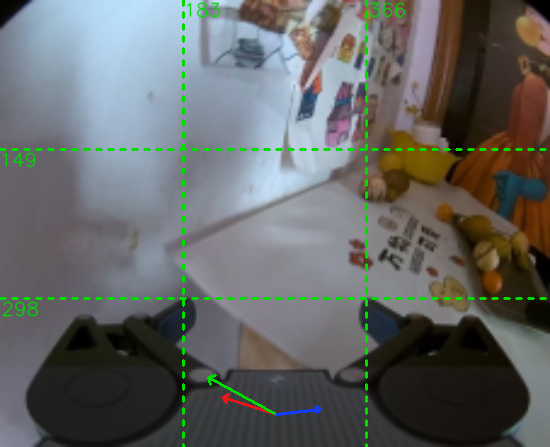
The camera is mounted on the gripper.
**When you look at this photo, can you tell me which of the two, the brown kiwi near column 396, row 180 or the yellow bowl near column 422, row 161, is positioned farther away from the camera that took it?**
yellow bowl

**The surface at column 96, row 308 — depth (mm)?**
190

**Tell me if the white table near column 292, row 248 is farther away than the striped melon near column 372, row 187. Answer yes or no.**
No

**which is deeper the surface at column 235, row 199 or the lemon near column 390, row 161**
lemon near column 390, row 161

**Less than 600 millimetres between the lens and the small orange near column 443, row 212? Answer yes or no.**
Yes

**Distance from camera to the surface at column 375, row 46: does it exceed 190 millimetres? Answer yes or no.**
Yes

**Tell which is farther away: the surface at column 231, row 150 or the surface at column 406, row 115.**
surface at column 406, row 115

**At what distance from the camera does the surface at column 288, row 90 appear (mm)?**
278

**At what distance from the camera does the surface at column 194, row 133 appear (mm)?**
211

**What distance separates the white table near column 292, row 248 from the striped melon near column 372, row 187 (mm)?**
221

